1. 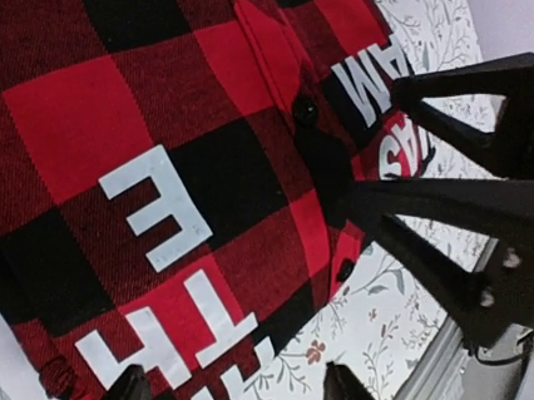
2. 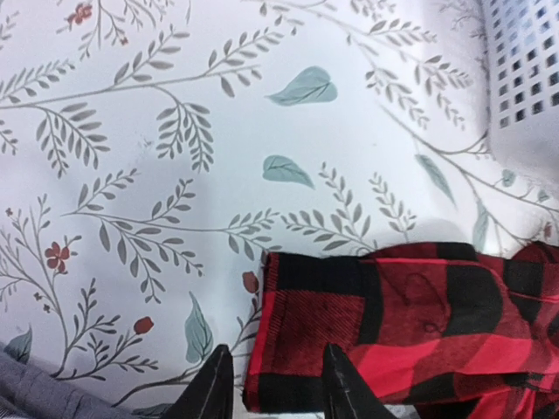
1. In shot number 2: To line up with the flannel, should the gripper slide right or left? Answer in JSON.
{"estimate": "right"}
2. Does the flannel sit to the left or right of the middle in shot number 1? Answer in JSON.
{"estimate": "left"}
